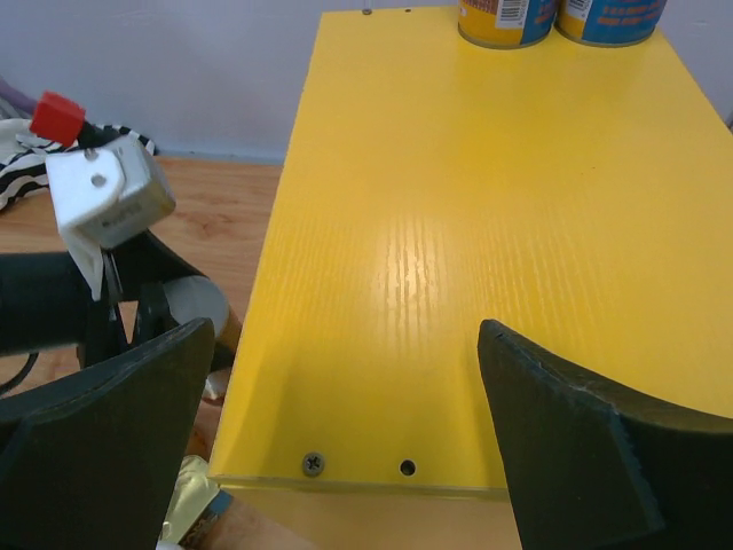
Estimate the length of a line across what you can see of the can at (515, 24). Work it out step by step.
Actual span ≈ 6.1 cm
Edges: (459, 24), (552, 24)
Span in pixels = 552 - 459 = 93 px
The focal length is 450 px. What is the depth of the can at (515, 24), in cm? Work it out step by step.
Depth = focal length · actual span / span in pixels = 450 · 6.1 / 93 = 29.5 cm
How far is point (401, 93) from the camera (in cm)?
27.7
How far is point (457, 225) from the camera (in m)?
0.208
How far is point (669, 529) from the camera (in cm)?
6.2
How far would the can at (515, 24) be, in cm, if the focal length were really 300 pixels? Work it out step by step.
Depth = focal length · actual span / span in pixels = 300 · 6.1 / 93 = 19.7 cm
